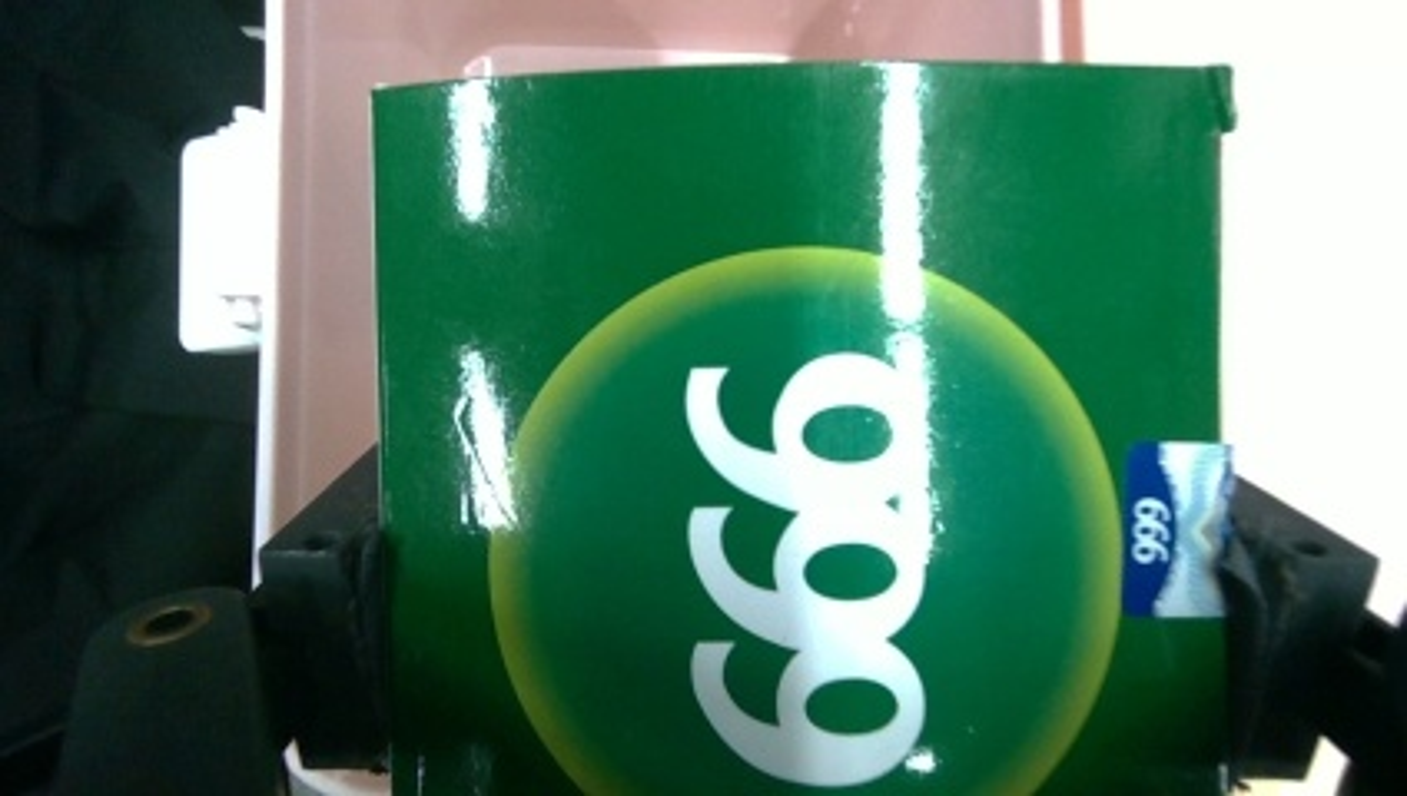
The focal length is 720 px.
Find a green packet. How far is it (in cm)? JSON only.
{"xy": [798, 303], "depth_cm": 6.3}
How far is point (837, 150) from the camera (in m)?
0.062
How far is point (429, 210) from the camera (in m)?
0.065
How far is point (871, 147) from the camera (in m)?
0.062
